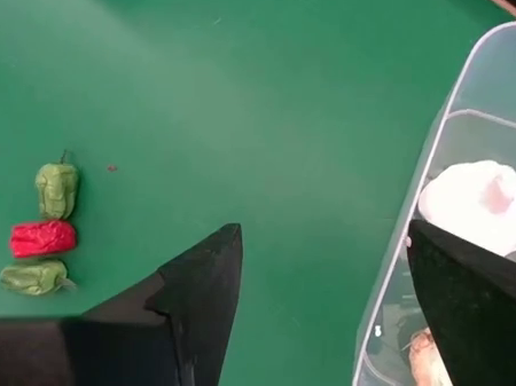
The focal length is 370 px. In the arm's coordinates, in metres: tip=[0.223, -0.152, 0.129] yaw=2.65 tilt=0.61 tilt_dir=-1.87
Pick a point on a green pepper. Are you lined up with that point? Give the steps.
Green pepper: pixel (57, 178)
Spot straight below the gripper: (326, 254)
Gap right in the image ≈ -0.170 m
Gap up in the image ≈ 0.047 m
Image right, in the arm's axes = (cos(yaw), sin(yaw)) = (cos(2.65), sin(2.65)) = (-0.882, 0.472)
Image up, in the arm's axes = (-sin(yaw), cos(yaw)) = (-0.472, -0.882)
Move = gap right × image right + gap up × image up = -0.170 × (-0.882, 0.472) + 0.047 × (-0.472, -0.882) = (0.128, -0.122) m
New position = tip + move = (0.223, -0.152) + (0.128, -0.122) = (0.351, -0.274) m
Distance to move = √(0.128² + (-0.122)²) = 0.177 m
Lined up (within 0.02 m)? 0.177 ≥ 0.02, so no
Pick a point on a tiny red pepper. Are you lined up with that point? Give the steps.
Tiny red pepper: pixel (45, 237)
Spot straight below the gripper: (326, 254)
Gap right in the image ≈ -0.174 m
Gap up in the image ≈ 0.009 m
Image right, in the arm's axes = (cos(yaw), sin(yaw)) = (cos(2.65), sin(2.65)) = (-0.882, 0.472)
Image up, in the arm's axes = (-sin(yaw), cos(yaw)) = (-0.472, -0.882)
Move = gap right × image right + gap up × image up = -0.174 × (-0.882, 0.472) + 0.009 × (-0.472, -0.882) = (0.149, -0.090) m
New position = tip + move = (0.223, -0.152) + (0.149, -0.090) = (0.372, -0.242) m
Distance to move = √(0.149² + (-0.090)²) = 0.174 m
Lined up (within 0.02 m)? 0.174 ≥ 0.02, so no
